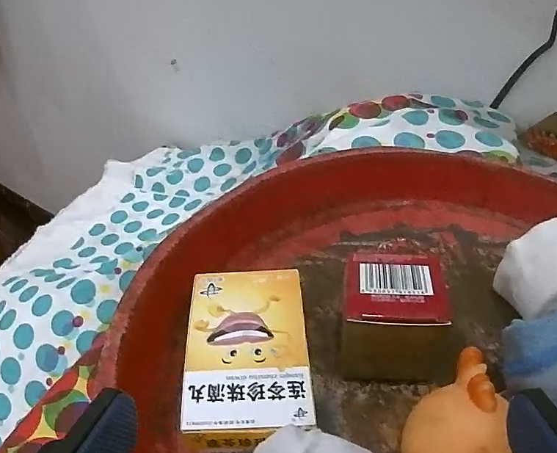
[request] What distance is the surface at (306, 58) from the camera at? (in inches) No need to be exact.
[reply] About 20 inches from the camera.
[request] What is the distance between the camera and the surface at (323, 223)? (in inches) No need to be exact.
[reply] I'd say 12 inches.
[request] In this image, which is closer: the surface at (232, 213) or the surface at (158, 328)?
[reply] The surface at (158, 328), I think.
[request] How far into the scene is the surface at (213, 329), counting from the camera? (in inches) No need to be exact.
[reply] Depth: 7 inches.
[request] What's the depth of the surface at (84, 387) in this frame? (in inches) No need to be exact.
[reply] Estimated at 8 inches.
[request] I'd like the distance from the camera to the surface at (91, 330). (in inches) No need to be exact.
[reply] About 14 inches from the camera.
